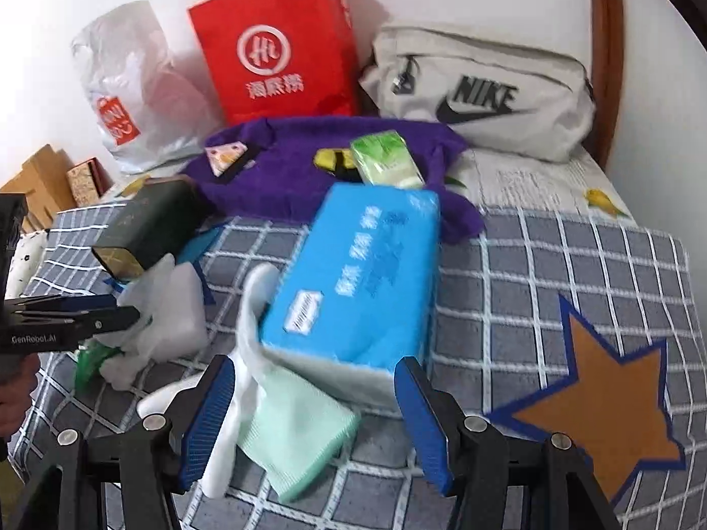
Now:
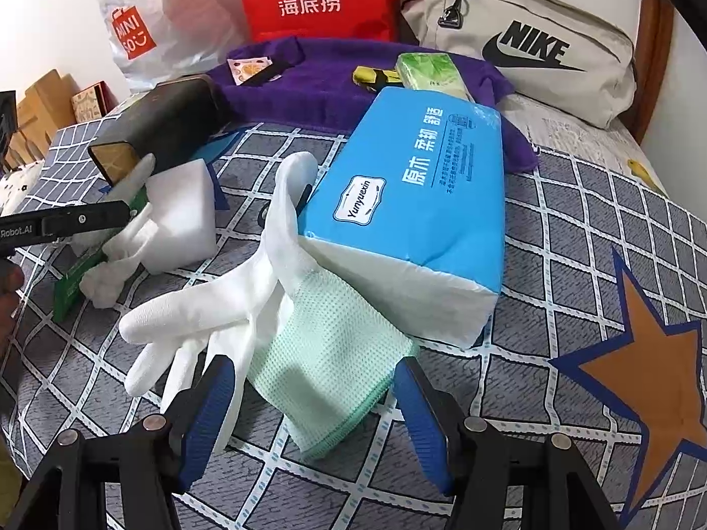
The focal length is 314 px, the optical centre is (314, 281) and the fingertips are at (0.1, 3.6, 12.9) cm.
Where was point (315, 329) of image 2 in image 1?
[282, 408]
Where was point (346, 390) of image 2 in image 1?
[307, 451]
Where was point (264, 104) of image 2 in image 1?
[239, 201]
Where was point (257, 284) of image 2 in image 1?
[238, 375]
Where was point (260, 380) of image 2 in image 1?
[247, 446]
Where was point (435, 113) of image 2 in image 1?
[372, 212]
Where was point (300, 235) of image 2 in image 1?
[260, 345]
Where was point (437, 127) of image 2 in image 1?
[371, 230]
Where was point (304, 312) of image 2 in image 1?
[272, 397]
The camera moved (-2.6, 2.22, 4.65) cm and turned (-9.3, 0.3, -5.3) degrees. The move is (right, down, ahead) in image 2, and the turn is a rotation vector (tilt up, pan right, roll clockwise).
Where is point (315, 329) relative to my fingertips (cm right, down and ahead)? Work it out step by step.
Same point in image 1: (282, 408)
Lens distortion: too large to triangulate
Depth by eye ≈ 13.2 cm
Right of the camera = (x − centre x) × depth ÷ focal length = (315 − 314) × 13.2 ÷ 314 = 0.0 cm
Down from the camera = (y − centre y) × depth ÷ focal length = (329 − 281) × 13.2 ÷ 314 = 2.0 cm
From the fingertips = (right, down, depth) − fingertips = (0.0, 2.0, 13.2) − (0.1, 3.6, 12.9) = (-0.1, -1.6, 0.3) cm
Between the fingers? maybe
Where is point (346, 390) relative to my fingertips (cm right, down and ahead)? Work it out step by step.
Same point in image 1: (307, 451)
Lens distortion: too large to triangulate
Depth by eye ≈ 12.4 cm
Right of the camera ≈ 1.3 cm
Down from the camera ≈ 4.5 cm
From the fingertips = (right, down, depth) − fingertips = (1.3, 4.5, 12.4) − (0.1, 3.6, 12.9) = (1.2, 0.9, -0.5) cm
Between the fingers? yes
